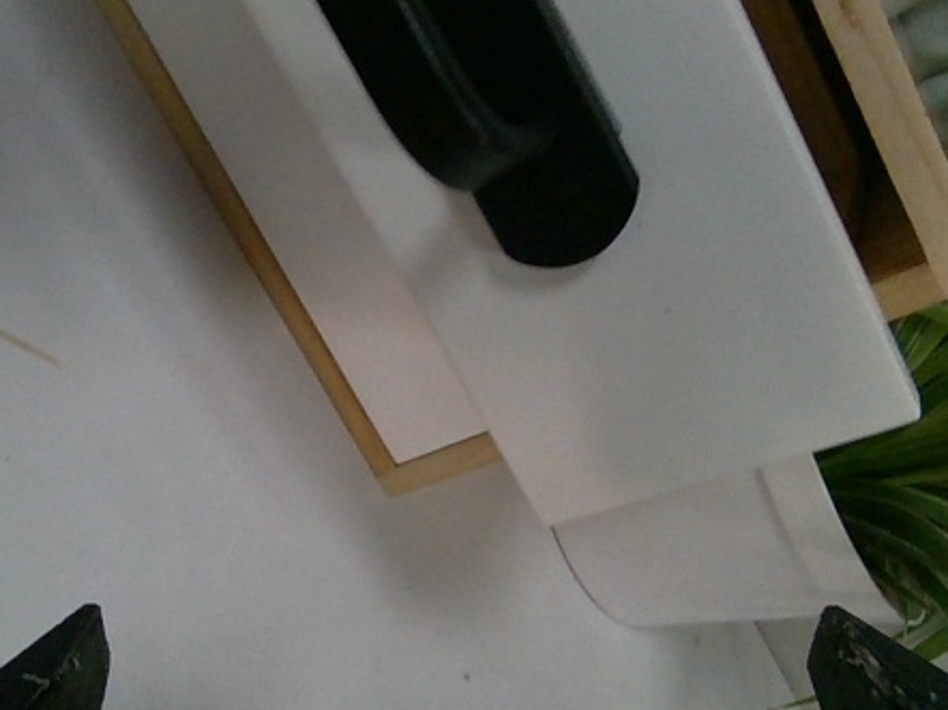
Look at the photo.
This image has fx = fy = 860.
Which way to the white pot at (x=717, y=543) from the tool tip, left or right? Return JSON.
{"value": "right"}
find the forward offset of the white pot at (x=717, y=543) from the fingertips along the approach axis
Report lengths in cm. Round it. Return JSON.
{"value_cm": 22}
